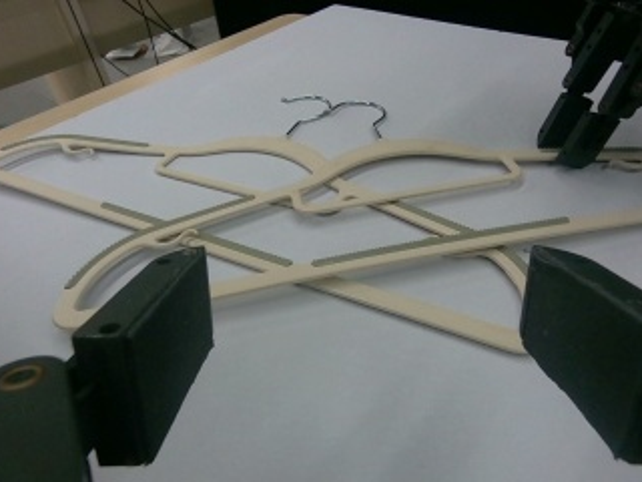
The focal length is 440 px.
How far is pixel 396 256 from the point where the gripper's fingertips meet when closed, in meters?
0.140

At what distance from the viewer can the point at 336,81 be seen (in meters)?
0.438

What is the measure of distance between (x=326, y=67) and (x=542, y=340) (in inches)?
16.95

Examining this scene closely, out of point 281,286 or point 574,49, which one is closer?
point 281,286

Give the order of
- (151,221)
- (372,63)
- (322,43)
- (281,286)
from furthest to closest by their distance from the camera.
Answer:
(322,43), (372,63), (151,221), (281,286)

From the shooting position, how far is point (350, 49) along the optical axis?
49.9 centimetres

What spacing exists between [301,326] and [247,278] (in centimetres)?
4.4

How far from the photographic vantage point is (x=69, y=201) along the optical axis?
0.309m

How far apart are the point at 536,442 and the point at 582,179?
0.653 feet

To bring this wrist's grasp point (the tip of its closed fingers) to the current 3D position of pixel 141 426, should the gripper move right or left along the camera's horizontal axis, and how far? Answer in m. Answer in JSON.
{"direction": "left", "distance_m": 0.042}

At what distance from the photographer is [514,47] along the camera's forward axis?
0.482m

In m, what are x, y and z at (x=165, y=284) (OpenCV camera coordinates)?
(-0.029, 0.008, 0.081)

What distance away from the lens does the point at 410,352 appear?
0.675ft

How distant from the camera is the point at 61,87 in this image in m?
1.734

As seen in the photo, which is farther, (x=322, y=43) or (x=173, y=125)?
(x=322, y=43)

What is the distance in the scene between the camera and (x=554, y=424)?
176 millimetres

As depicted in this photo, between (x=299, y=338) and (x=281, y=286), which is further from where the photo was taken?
(x=281, y=286)

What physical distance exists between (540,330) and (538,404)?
112 millimetres

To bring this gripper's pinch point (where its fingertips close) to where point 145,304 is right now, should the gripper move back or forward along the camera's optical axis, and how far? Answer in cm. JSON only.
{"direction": "back", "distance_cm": 3.8}

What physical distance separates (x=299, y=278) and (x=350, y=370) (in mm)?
62

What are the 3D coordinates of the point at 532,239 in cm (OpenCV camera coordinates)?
(12.6, -0.1, 25.4)

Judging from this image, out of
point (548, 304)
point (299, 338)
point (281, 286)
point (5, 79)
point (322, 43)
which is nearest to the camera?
point (548, 304)

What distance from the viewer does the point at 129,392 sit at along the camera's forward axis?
0.068 metres

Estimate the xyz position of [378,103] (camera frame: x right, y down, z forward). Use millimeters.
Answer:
(53, -126, 399)

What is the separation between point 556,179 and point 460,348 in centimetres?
16.3

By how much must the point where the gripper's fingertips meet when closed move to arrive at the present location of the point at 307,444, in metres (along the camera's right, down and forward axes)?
(-0.018, 0.076, 0.064)

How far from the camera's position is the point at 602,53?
0.278 metres
